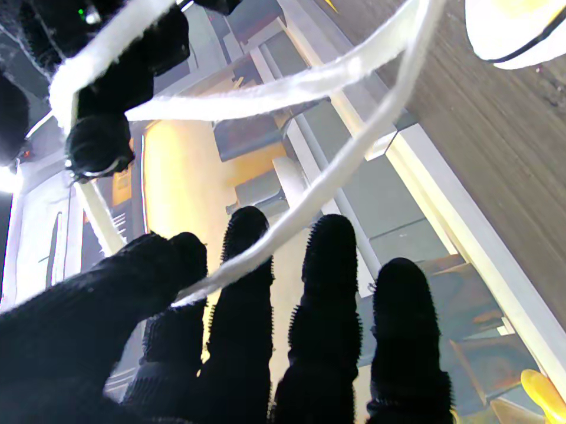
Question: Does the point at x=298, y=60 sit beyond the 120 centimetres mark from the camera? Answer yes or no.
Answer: no

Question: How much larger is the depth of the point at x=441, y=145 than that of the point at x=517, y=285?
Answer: 10.2 centimetres

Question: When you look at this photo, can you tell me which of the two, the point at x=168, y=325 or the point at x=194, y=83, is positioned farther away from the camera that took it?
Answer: the point at x=194, y=83

